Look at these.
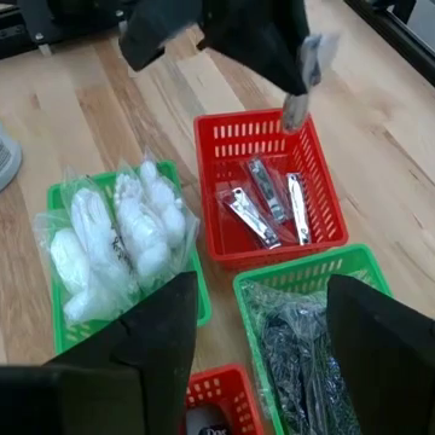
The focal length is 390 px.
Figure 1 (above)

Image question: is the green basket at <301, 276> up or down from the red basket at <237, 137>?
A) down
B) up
A
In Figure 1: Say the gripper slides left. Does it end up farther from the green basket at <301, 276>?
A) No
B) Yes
B
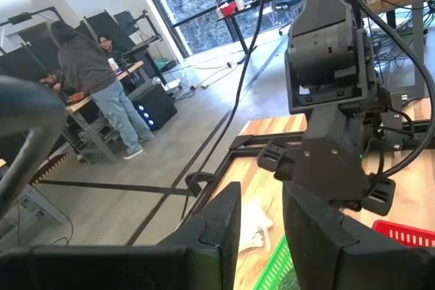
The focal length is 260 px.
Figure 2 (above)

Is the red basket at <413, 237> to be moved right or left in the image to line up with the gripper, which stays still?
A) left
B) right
A
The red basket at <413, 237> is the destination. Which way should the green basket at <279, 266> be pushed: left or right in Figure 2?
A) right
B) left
A
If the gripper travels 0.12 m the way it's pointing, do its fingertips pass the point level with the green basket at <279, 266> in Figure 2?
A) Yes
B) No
B
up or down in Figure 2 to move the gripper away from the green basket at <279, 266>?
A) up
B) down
A
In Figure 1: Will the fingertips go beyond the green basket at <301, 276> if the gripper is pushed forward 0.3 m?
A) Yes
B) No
A
